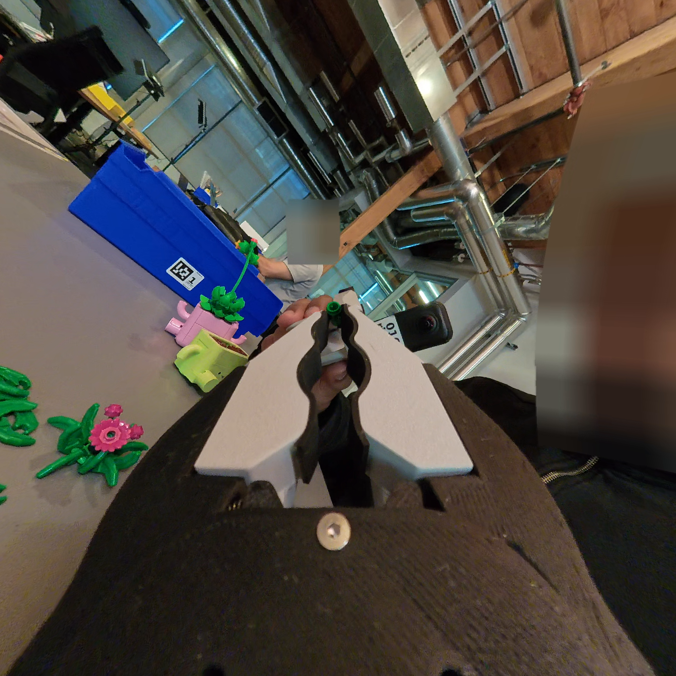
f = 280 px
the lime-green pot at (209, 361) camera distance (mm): 261
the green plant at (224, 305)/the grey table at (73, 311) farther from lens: green plant
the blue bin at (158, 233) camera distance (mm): 370
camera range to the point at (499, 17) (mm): 2156
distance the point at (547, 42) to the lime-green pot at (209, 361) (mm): 3282
